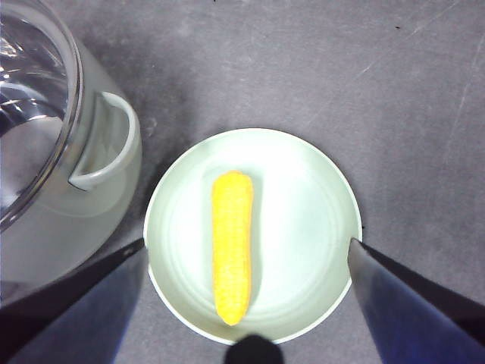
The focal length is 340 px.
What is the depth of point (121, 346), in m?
0.317
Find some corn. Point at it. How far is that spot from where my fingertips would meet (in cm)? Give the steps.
Where the fingertips would meet: at (248, 246), depth ≈ 13.4 cm
Corn: at (233, 246), depth ≈ 29.9 cm
Ahead = object depth − fingertip depth = 29.9 − 13.4 = 16.5 cm
Right of the fingertips ≈ -1.4 cm
Down from the fingertips ≈ 3.1 cm
Straight-line distance = √(ahead² + right² + down²) = √(16.5² + (-1.4)² + 3.1²) = 16.8 cm
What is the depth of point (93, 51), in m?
0.428
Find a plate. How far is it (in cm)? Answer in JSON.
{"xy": [318, 213], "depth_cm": 33.9}
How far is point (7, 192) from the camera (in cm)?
36.4
